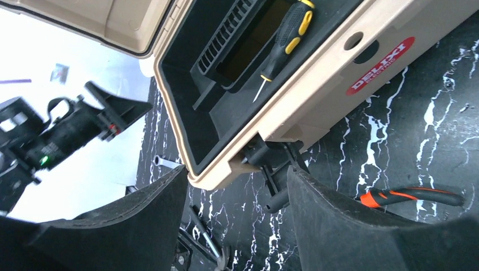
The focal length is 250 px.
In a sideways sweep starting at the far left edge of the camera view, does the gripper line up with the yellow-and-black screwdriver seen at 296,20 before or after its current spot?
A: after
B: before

A

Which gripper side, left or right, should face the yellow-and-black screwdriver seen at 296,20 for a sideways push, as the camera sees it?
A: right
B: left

A

